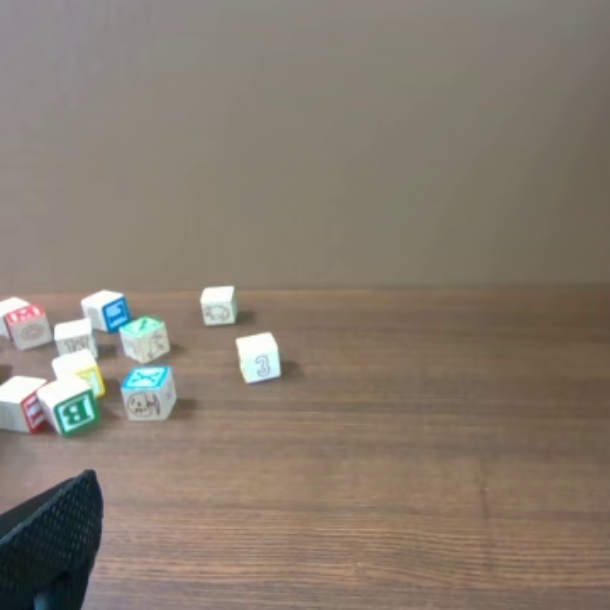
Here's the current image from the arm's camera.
A grasp on the baseball cube seen at [146, 383] requires a jaw opening of about 38 mm.
The depth of the baseball cube seen at [146, 383] is 411 mm.
